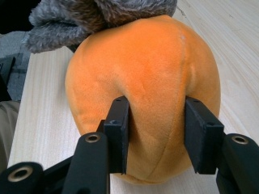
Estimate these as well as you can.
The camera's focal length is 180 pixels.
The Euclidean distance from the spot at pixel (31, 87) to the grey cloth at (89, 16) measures 143 millimetres.
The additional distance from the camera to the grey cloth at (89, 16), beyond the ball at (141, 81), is 40 millimetres.
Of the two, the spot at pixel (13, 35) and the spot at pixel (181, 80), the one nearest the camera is the spot at pixel (181, 80).
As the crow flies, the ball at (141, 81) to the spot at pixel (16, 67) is 1444 millimetres.
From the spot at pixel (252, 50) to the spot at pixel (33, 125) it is 304 millimetres.
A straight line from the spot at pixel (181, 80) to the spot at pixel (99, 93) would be 47 millimetres long.
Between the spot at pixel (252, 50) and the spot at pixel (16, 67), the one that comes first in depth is the spot at pixel (252, 50).
